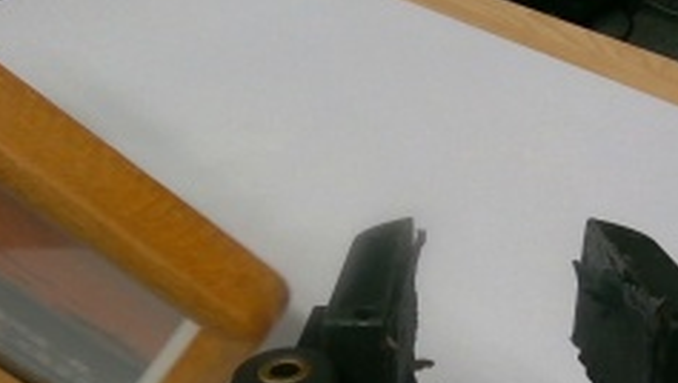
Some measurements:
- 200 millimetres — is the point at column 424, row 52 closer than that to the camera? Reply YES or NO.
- NO.
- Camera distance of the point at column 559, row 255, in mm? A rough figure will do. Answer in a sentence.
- Measured from the camera, the point at column 559, row 255 is 286 millimetres away.
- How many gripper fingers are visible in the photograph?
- Two gripper fingers.
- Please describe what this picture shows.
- The picture shows two dark, worn gripper fingers above a pale surface, with part of a wooden-framed object at the left.
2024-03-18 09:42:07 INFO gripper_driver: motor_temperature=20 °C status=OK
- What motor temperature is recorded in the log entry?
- The recorded motor temperature is 20 °C.
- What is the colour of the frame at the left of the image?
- The frame is an orange-brown colour.
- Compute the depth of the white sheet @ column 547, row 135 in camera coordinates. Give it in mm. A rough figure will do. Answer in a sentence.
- From the viewpoint of this photo, the white sheet @ column 547, row 135 is 359 millimetres away.
